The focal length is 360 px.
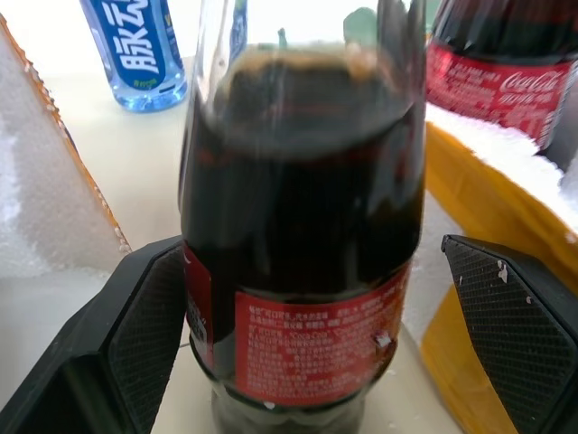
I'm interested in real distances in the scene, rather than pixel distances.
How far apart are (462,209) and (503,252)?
0.02 meters

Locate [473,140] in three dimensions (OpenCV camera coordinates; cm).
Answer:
(5.0, -2.1, 9.5)

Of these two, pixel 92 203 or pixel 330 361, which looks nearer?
pixel 330 361

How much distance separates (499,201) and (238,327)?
0.221 feet

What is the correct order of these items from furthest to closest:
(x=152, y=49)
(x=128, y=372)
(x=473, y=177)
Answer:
(x=152, y=49) → (x=473, y=177) → (x=128, y=372)

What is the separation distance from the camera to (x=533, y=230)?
80mm

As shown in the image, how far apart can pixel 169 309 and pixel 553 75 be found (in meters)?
0.12

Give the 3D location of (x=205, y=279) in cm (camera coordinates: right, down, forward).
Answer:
(-1.6, 1.2, 6.8)

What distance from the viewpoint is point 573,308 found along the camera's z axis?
0.06 metres

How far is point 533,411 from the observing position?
0.209 ft

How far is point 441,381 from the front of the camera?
128 mm

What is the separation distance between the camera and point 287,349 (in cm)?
6.7

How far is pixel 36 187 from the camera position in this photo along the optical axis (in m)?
0.10

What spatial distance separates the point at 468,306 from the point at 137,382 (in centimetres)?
7.4

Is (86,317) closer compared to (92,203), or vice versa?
(86,317)

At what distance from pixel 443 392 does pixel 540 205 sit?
8.5 cm

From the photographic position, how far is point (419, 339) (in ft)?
0.43

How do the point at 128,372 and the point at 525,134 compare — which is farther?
the point at 525,134

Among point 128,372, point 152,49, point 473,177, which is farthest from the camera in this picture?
point 152,49

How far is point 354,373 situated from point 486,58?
0.10 metres

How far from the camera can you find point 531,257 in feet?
0.25

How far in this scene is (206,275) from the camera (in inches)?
2.66

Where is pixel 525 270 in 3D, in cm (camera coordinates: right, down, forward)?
(4.7, 1.1, 7.0)
